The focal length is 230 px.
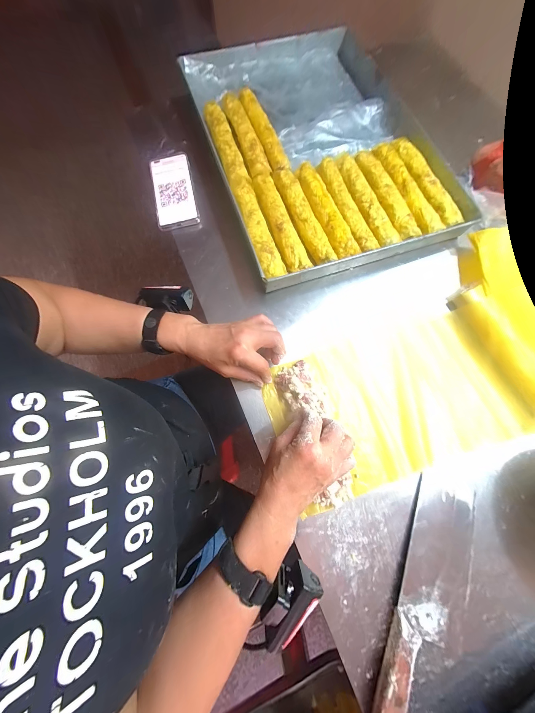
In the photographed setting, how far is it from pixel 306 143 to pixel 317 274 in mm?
300

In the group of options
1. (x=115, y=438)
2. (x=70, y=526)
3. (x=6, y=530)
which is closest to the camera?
(x=6, y=530)

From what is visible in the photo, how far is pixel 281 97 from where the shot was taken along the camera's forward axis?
497 mm

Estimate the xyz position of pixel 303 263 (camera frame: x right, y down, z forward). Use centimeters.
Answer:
(5.9, -15.4, 37.4)

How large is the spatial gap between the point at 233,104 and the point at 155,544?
0.707m

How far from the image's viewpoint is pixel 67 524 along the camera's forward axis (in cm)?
14.6

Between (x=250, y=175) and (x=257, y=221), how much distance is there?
0.116m

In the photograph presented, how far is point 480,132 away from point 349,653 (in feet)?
3.065

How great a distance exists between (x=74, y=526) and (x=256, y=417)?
0.229 meters

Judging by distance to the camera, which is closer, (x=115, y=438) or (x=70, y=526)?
(x=70, y=526)

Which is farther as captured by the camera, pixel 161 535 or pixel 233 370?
pixel 233 370

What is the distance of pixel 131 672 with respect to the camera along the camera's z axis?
0.152 meters

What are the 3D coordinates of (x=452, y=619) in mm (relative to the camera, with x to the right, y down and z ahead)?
(227, 322, 276)

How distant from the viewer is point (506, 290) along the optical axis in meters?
0.369

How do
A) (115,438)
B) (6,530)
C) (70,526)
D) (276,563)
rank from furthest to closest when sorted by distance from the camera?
(276,563) → (115,438) → (70,526) → (6,530)

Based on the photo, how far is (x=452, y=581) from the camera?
288 mm

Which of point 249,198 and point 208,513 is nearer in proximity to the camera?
point 208,513

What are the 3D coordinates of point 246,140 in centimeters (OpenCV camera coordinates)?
(-4.0, -40.9, 42.8)

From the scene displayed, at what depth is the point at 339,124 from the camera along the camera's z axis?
465 mm

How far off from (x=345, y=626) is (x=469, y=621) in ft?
0.505

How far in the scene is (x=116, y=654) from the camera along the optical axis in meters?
0.145

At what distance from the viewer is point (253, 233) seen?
389 mm

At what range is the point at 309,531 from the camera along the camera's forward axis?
0.995 feet
